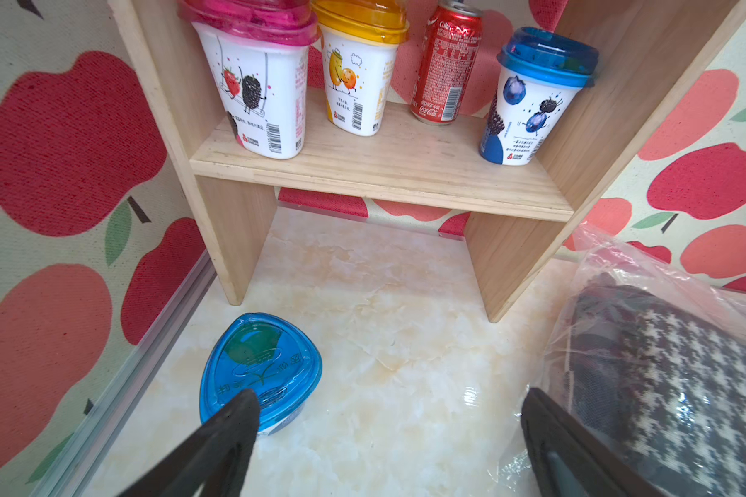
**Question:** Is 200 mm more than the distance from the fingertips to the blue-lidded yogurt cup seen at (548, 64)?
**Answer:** no

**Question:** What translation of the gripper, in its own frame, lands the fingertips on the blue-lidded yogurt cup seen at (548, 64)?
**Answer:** 139 mm to the right, 110 mm up and 228 mm forward

